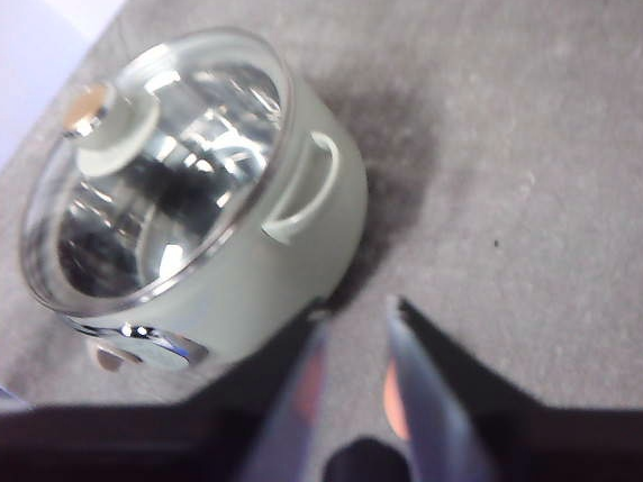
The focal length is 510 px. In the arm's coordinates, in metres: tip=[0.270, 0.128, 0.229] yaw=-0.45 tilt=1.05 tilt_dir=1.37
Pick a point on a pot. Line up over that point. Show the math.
Pot: pixel (197, 211)
Going straight down, the gripper lands at: (504, 459)
Error right in the image ≈ -0.240 m
Error up in the image ≈ 0.219 m
Image right, in the arm's axes = (cos(yaw), sin(yaw)) = (cos(-0.45), sin(-0.45)) = (0.900, -0.435)
Image up, in the arm's axes = (-sin(yaw), cos(yaw)) = (0.435, 0.900)
Move = error right · image right + error up · image up = -0.240 · (0.900, -0.435) + 0.219 · (0.435, 0.900) = (-0.121, 0.301) m
Goal = tip + move = (0.270, 0.128) + (-0.121, 0.301) = (0.149, 0.429) m
Length of the move = √((-0.121)² + 0.301²) = 0.324 m
Lined up to begin with (within 0.02 m)? 0.324 ≥ 0.02, so no
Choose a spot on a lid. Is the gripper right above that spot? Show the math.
Lid: pixel (166, 149)
Going straight down, the gripper lands at: (504, 459)
Error right in the image ≈ -0.232 m
Error up in the image ≈ 0.242 m
Image right, in the arm's axes = (cos(yaw), sin(yaw)) = (cos(-0.45), sin(-0.45)) = (0.900, -0.435)
Image up, in the arm's axes = (-sin(yaw), cos(yaw)) = (0.435, 0.900)
Move = error right · image right + error up · image up = -0.232 · (0.900, -0.435) + 0.242 · (0.435, 0.900) = (-0.104, 0.319) m
Goal = tip + move = (0.270, 0.128) + (-0.104, 0.319) = (0.166, 0.447) m
Length of the move = √((-0.104)² + 0.319²) = 0.336 m
Lined up (within 0.02 m)? 0.336 ≥ 0.02, so no
